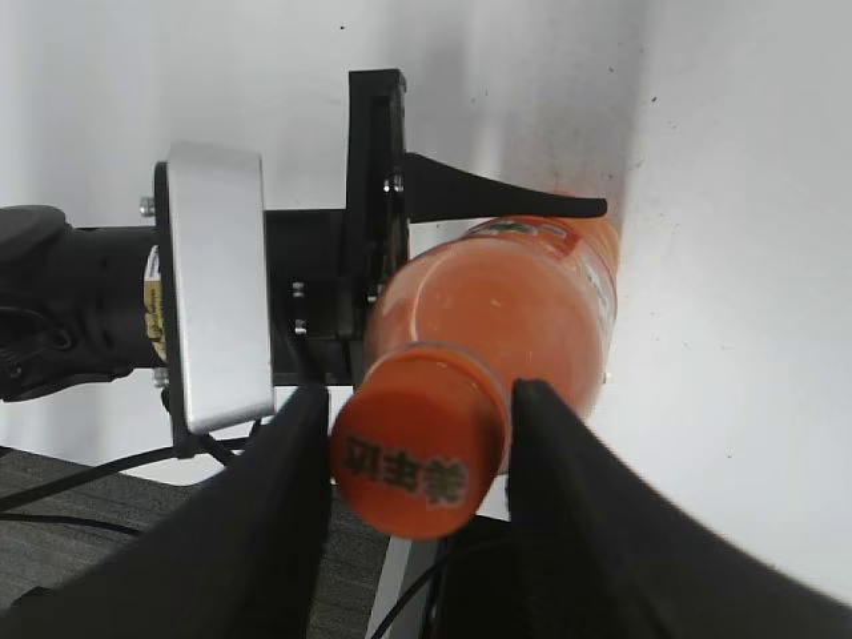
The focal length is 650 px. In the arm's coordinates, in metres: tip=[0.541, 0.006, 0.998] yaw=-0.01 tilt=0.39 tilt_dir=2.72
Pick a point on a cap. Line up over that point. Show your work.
Cap: at (420, 459)
Spot straight below the gripper: (422, 432)
Error right in the picture ~ 0.005 m
Error up in the picture ~ 0.003 m
Picture right, in the arm's axes = (cos(yaw), sin(yaw)) = (cos(-0.01), sin(-0.01)) = (1.000, -0.010)
Picture up, in the arm's axes = (-sin(yaw), cos(yaw)) = (0.010, 1.000)
Move = error right * picture right + error up * picture up = 0.005 * (1.000, -0.010) + 0.003 * (0.010, 1.000) = (0.005, 0.003) m
New position = tip + move = (0.541, 0.006) + (0.005, 0.003) = (0.546, 0.009) m
Length of the move = sqrt(0.005**2 + 0.003**2) = 0.006 m
Already lined up (within 0.02 m)? 0.006 < 0.02, so yes
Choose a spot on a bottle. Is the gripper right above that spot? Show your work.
Bottle: at (519, 294)
Spot straight below the gripper: (422, 432)
Error right in the picture ~ 0.011 m
Error up in the picture ~ 0.019 m
Picture right, in the arm's axes = (cos(yaw), sin(yaw)) = (cos(-0.01), sin(-0.01)) = (1.000, -0.010)
Picture up, in the arm's axes = (-sin(yaw), cos(yaw)) = (0.010, 1.000)
Move = error right * picture right + error up * picture up = 0.011 * (1.000, -0.010) + 0.019 * (0.010, 1.000) = (0.011, 0.019) m
New position = tip + move = (0.541, 0.006) + (0.011, 0.019) = (0.552, 0.025) m
Length of the move = sqrt(0.011**2 + 0.019**2) = 0.022 m
Lined up (within 0.02 m)? 0.022 >= 0.02, so no
